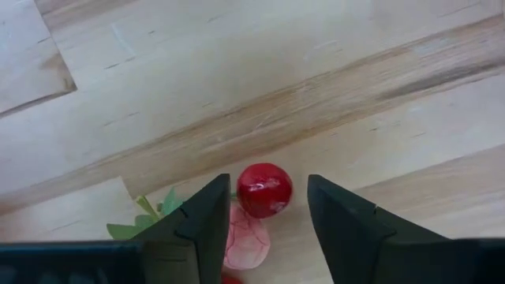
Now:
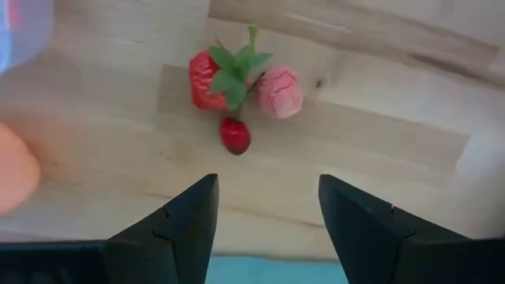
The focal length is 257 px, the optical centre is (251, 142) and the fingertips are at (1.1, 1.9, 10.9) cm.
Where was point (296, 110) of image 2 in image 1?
[263, 253]
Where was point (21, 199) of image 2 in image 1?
out of view
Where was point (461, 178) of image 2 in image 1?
out of view
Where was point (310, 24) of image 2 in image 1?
[234, 145]
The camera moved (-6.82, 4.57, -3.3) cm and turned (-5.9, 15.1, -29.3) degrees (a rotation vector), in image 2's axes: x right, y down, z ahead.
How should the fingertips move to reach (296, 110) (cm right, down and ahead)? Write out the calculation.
In image 1: (263, 253)
Lens distortion: small
Corrected for the turn = (263, 253) rotated by (5.9, -15.1, 29.3) degrees = (147, 203)
Shift in x = 147 - 296 = -149 px
Pixels from centre = 147 - 251 = -104 px
Depth = (focal length * move right - pixels from centre * move ahead) / shift = (257 * (-6.82) - (-104) * (-3.3)) / (-149) = (-1752.74 - 343.2) / (-149) = -2095.94 / (-149) = 14.1 cm
Right of the camera = (x - centre x) * depth / focal length = (296 - 251) * 14.1 / 257 = 2.5 cm
Down from the camera = (y - centre y) * depth / focal length = (110 - 142) * 14.1 / 257 = -1.8 cm
Offset = (right, down, depth) - fingertips = (2.5, -1.8, 14.1) - (1.1, 1.9, 10.9) = (1.4, -3.7, 3.2) cm
Would closing now pinch that exact spot? no
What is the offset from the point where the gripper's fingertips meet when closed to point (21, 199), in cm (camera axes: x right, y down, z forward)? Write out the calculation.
In image 1: out of view, so can't triangulate
Estimated depth ≈ 14.7 cm
Right of the camera = (x - centre x) * depth / focal length = (21 - 251) * 14.7 / 257 = -13.2 cm
Down from the camera = (y - centre y) * depth / focal length = (199 - 142) * 14.7 / 257 = 3.3 cm
Offset = (right, down, depth) - fingertips = (-13.2, 3.3, 14.7) - (1.1, 1.9, 10.9) = (-14.3, 1.4, 3.8) cm
Would closing now pinch that exact spot? no
